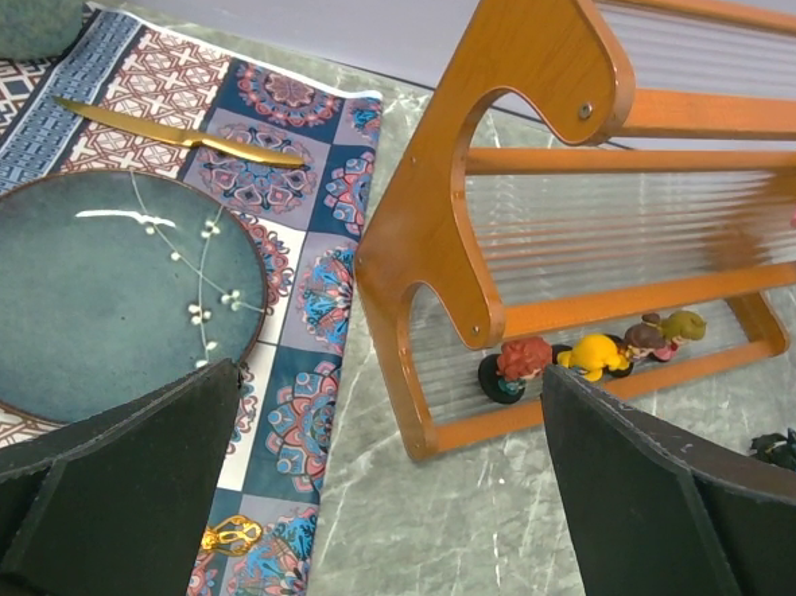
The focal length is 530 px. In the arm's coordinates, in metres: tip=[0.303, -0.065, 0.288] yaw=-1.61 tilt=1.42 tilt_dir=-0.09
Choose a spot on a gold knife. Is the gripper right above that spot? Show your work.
Gold knife: pixel (189, 139)
Where the gripper would land: (262, 517)
Gap right in the picture ≈ -0.119 m
Gap up in the picture ≈ 0.319 m
Picture right, in the arm's axes = (cos(yaw), sin(yaw)) = (cos(-1.61), sin(-1.61)) = (-0.039, -0.999)
Picture up, in the arm's axes = (-sin(yaw), cos(yaw)) = (0.999, -0.039)
Move = gap right × picture right + gap up × picture up = -0.119 × (-0.039, -0.999) + 0.319 × (0.999, -0.039) = (0.323, 0.106) m
New position = tip + move = (0.303, -0.065) + (0.323, 0.106) = (0.626, 0.041) m
Distance to move = √(0.323² + 0.106²) = 0.340 m
Lined up (within 0.02 m)? 0.340 ≥ 0.02, so no
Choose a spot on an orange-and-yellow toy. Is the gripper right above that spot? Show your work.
Orange-and-yellow toy: pixel (595, 354)
Where the gripper would land: (262, 517)
Gap right in the picture ≈ 0.247 m
Gap up in the picture ≈ 0.138 m
Picture right, in the arm's axes = (cos(yaw), sin(yaw)) = (cos(-1.61), sin(-1.61)) = (-0.039, -0.999)
Picture up, in the arm's axes = (-sin(yaw), cos(yaw)) = (0.999, -0.039)
Move = gap right × picture right + gap up × picture up = 0.247 × (-0.039, -0.999) + 0.138 × (0.999, -0.039) = (0.128, -0.252) m
New position = tip + move = (0.303, -0.065) + (0.128, -0.252) = (0.431, -0.317) m
Distance to move = √(0.128² + (-0.252)²) = 0.283 m
Lined up (within 0.02 m)? 0.283 ≥ 0.02, so no
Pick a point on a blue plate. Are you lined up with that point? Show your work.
Blue plate: pixel (103, 311)
Where the gripper would land: (262, 517)
Gap right in the picture ≈ -0.138 m
Gap up in the picture ≈ 0.132 m
Picture right, in the arm's axes = (cos(yaw), sin(yaw)) = (cos(-1.61), sin(-1.61)) = (-0.039, -0.999)
Picture up, in the arm's axes = (-sin(yaw), cos(yaw)) = (0.999, -0.039)
Move = gap right × picture right + gap up × picture up = -0.138 × (-0.039, -0.999) + 0.132 × (0.999, -0.039) = (0.137, 0.133) m
New position = tip + move = (0.303, -0.065) + (0.137, 0.133) = (0.440, 0.068) m
Distance to move = √(0.137² + 0.133²) = 0.191 m
Lined up (within 0.02 m)? 0.191 ≥ 0.02, so no
